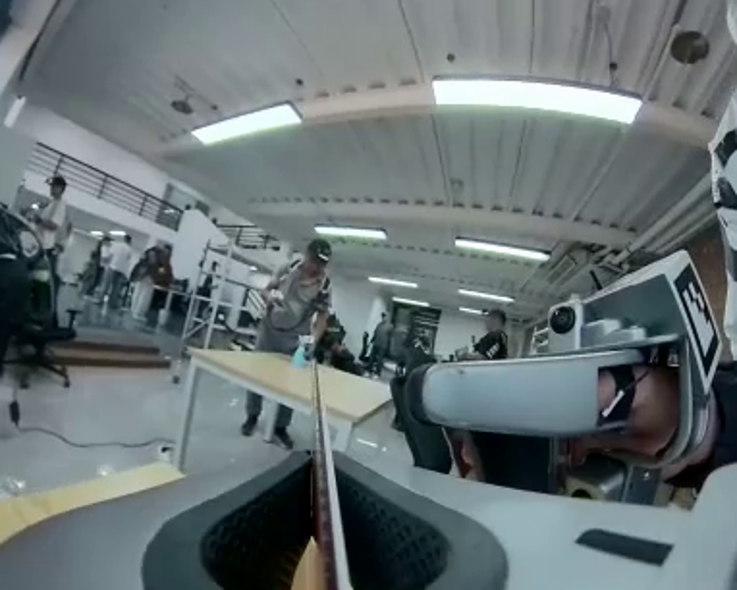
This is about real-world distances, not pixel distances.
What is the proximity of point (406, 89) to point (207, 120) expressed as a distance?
2034 mm

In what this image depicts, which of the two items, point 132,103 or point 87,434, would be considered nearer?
point 87,434

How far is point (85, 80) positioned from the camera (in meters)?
1.684

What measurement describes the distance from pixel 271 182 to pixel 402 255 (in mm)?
2597

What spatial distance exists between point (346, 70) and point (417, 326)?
4.444m

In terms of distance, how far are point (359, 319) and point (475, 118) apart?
12.640 ft

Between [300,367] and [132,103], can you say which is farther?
[132,103]

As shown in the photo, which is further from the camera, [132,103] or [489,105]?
[132,103]

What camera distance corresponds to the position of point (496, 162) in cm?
262.7

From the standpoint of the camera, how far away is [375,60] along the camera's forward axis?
1.745m

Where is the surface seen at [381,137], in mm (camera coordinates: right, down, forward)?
(153, -1474, 2611)

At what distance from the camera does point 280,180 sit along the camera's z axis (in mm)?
3754

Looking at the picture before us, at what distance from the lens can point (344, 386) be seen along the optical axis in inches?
60.82

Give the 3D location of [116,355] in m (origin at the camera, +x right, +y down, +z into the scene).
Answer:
(-2.790, 0.668, 2.495)

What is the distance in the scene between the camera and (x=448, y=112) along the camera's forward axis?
2.147m

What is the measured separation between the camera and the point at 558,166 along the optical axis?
2417 millimetres

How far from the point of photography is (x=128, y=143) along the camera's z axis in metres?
2.587
